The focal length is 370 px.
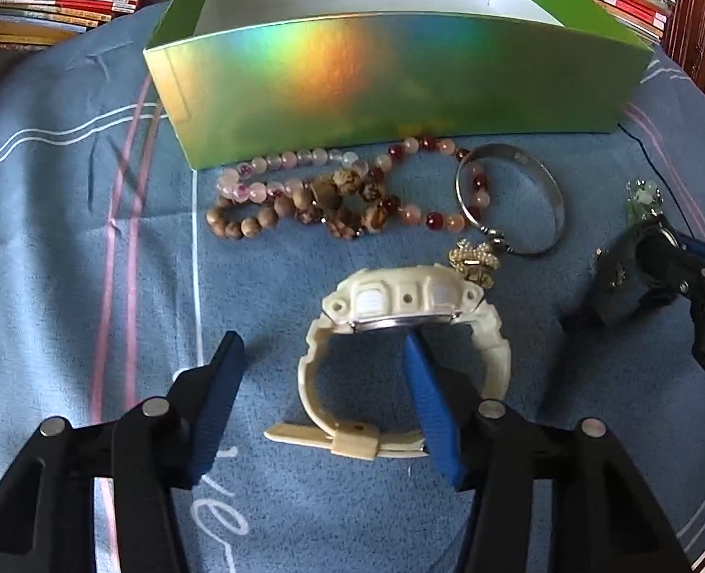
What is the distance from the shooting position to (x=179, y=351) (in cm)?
12.9

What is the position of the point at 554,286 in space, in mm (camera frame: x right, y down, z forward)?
(90, 2, 145)

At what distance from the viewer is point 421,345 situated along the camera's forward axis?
0.110 m

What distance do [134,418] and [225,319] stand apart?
7.1cm

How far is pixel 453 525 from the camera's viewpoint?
10.5 cm

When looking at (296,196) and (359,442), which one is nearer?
(359,442)

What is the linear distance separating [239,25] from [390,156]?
8.19 inches

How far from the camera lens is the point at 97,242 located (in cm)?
14.8

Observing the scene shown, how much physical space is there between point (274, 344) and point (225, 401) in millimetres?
40

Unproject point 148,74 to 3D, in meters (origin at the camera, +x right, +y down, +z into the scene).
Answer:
(-0.152, -0.156, 0.207)

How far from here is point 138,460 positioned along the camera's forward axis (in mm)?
57

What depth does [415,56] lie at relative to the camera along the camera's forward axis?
0.128 m

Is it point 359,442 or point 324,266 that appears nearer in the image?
point 359,442

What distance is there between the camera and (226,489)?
108 millimetres

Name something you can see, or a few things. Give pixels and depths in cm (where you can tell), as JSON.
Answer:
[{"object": "cream watch", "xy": [403, 301], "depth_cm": 9.8}, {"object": "open green box", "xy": [379, 66], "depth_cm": 13.1}, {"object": "silver bangle", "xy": [515, 200]}, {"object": "gold brooch", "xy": [473, 260], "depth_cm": 13.5}]

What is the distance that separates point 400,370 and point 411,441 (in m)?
0.028

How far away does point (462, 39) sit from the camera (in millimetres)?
122

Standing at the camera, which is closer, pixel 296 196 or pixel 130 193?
pixel 296 196
